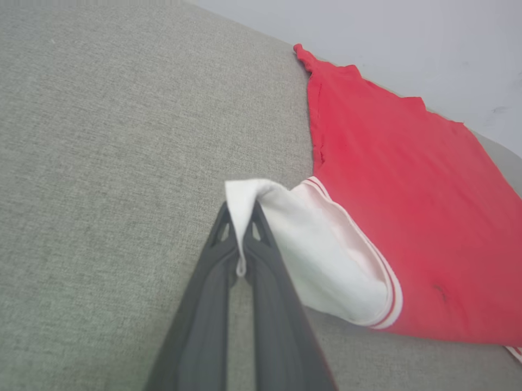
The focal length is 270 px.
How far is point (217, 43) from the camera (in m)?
0.323
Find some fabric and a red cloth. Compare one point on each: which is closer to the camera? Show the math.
Fabric: pixel (91, 110), depth ≈ 19.1 cm
Red cloth: pixel (405, 169), depth ≈ 29.8 cm
Comparison: 19.1 < 29.8
Answer: fabric
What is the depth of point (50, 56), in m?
0.209
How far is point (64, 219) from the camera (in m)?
0.147
